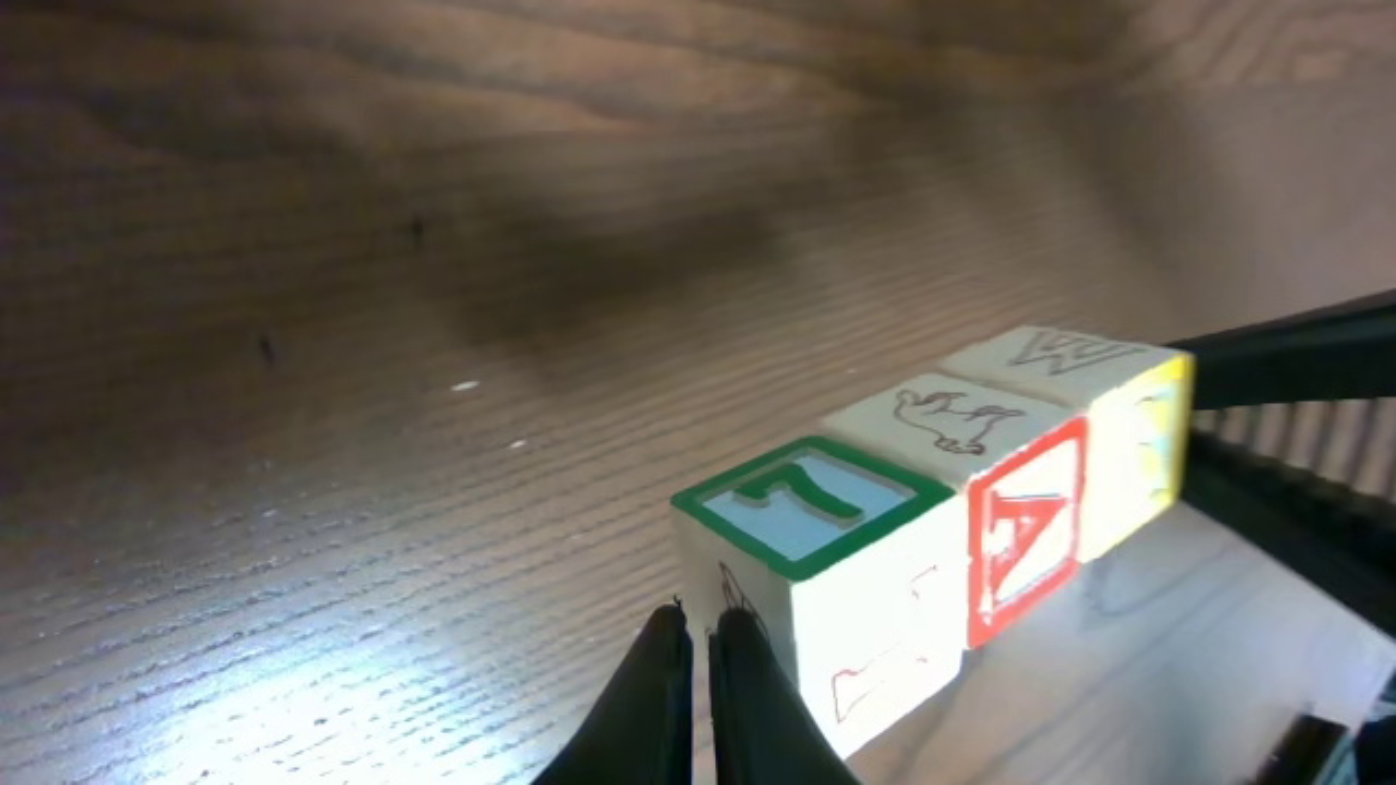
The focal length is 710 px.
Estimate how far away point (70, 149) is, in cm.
12.1
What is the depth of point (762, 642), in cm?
8.1
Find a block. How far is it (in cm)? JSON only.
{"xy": [1117, 380], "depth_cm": 11.8}
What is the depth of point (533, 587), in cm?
16.7
